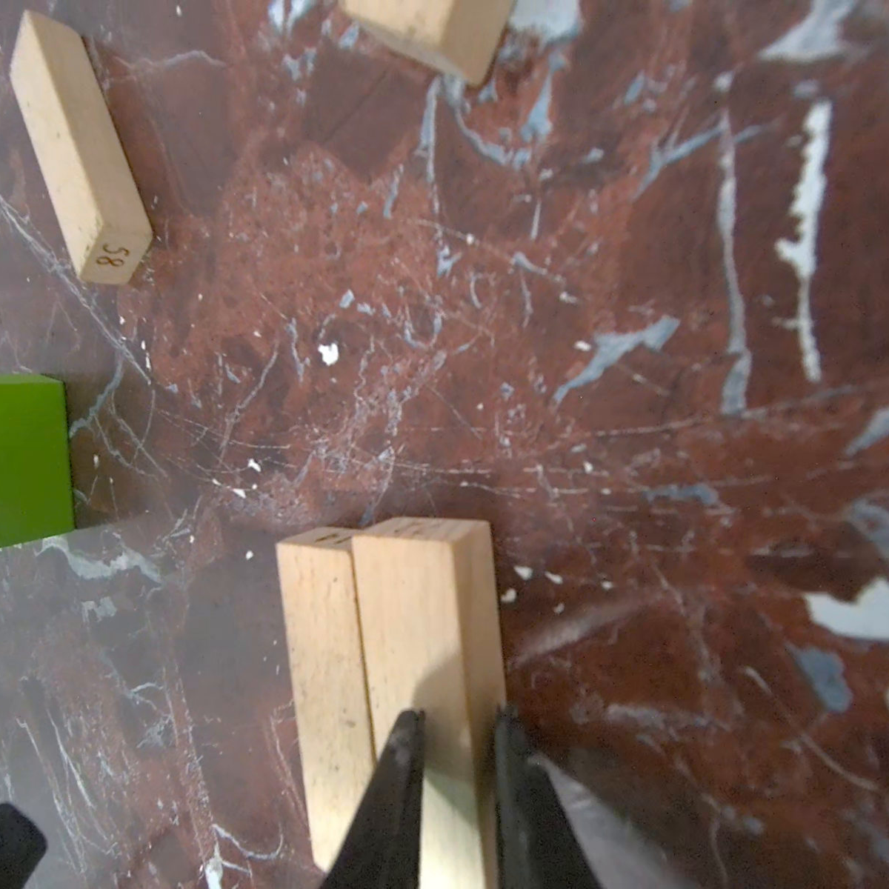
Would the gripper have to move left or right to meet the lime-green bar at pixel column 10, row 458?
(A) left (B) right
A

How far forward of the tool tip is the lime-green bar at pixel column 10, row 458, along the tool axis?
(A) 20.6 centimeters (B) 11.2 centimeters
B

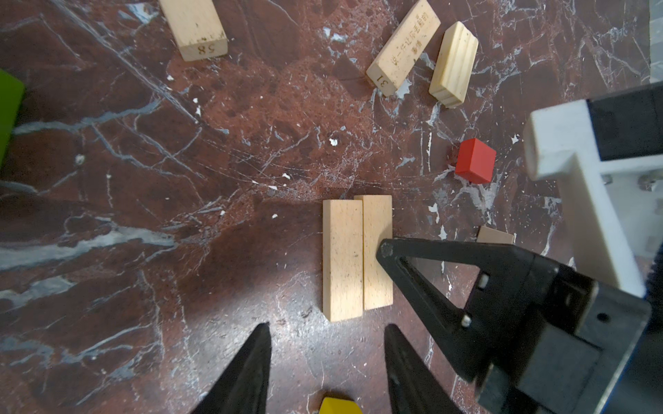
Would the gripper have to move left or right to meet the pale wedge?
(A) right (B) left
A

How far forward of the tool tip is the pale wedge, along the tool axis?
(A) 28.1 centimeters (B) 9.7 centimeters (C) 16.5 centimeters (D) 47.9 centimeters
C

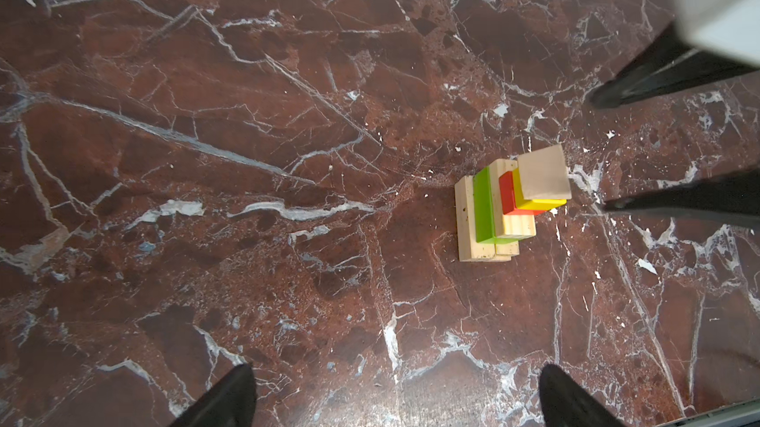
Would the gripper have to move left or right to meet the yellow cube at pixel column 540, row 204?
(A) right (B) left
A

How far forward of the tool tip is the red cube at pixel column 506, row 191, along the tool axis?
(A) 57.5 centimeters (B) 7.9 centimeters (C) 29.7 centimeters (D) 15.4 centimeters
D

